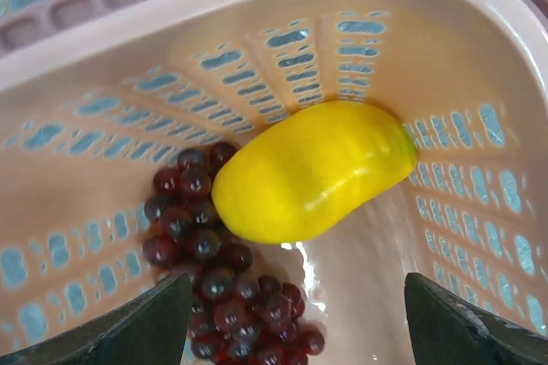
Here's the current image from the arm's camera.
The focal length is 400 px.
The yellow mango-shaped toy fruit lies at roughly 8 inches from the camera.
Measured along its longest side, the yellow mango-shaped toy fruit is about 4 inches.
